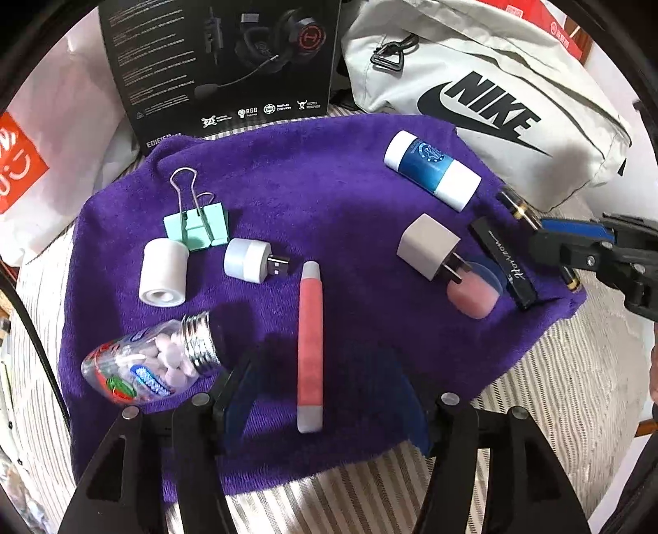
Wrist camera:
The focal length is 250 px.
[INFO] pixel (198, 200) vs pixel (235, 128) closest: Pixel (198, 200).
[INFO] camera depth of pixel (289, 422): 0.11 m.
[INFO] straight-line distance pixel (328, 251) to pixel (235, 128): 0.18 m.
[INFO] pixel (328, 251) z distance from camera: 0.16 m.
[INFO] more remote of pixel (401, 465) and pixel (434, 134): Pixel (434, 134).
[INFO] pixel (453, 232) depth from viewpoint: 0.17 m.
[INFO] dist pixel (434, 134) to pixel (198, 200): 0.21 m.
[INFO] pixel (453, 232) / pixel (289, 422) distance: 0.17 m.
